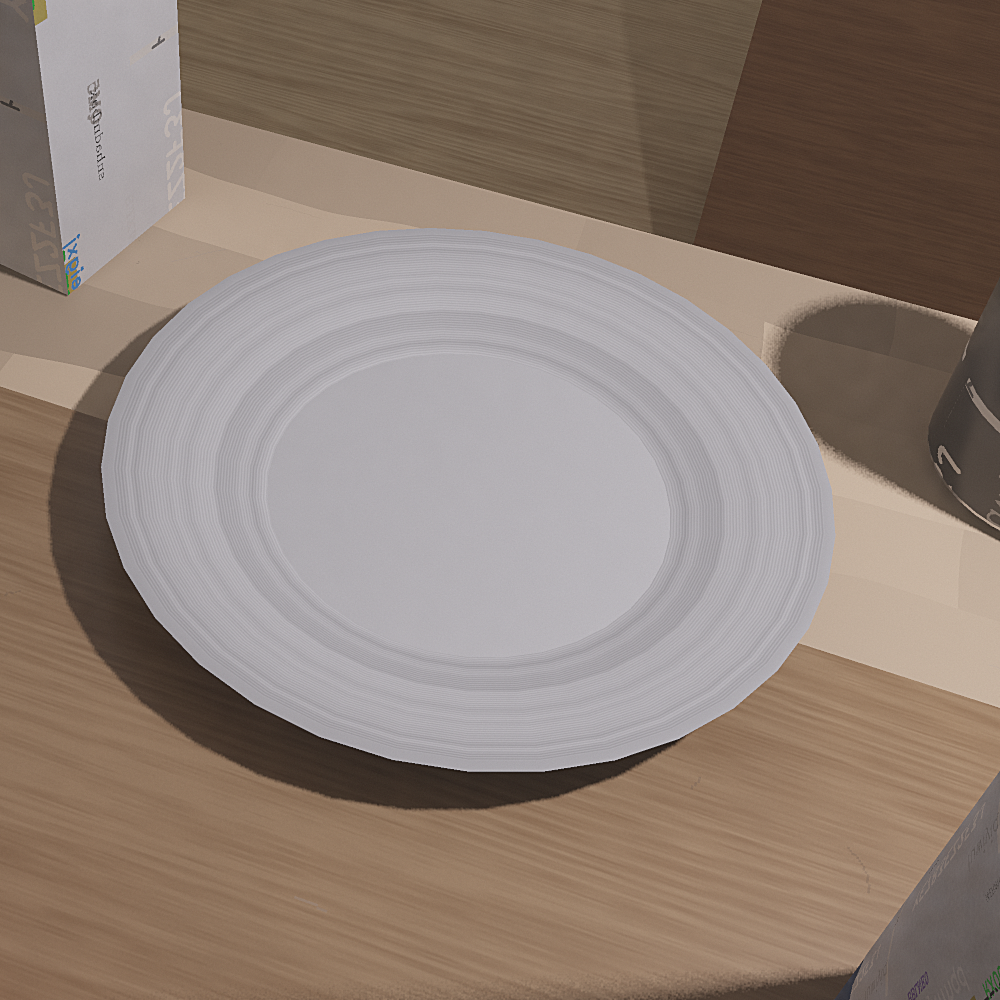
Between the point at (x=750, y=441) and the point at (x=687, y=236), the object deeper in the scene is the point at (x=687, y=236).
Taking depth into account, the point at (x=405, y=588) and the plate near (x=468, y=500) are 3.8 centimetres apart.
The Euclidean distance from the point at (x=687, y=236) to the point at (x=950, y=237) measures 40.8 centimetres.
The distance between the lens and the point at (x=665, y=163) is 195.4 centimetres.
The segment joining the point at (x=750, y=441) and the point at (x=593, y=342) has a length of 6.3 centimetres.
